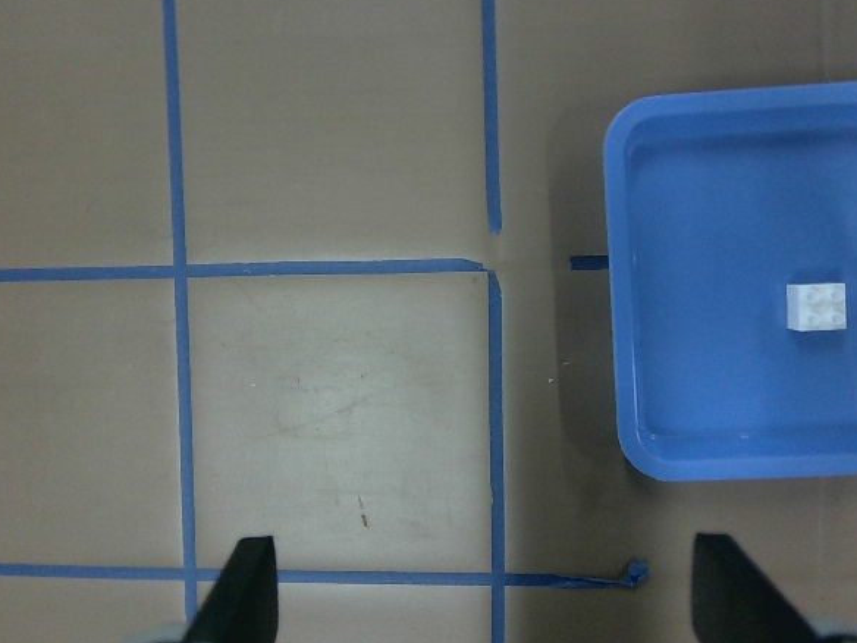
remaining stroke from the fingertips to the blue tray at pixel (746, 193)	35 cm
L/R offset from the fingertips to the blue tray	right 21 cm
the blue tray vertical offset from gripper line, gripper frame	up 10 cm
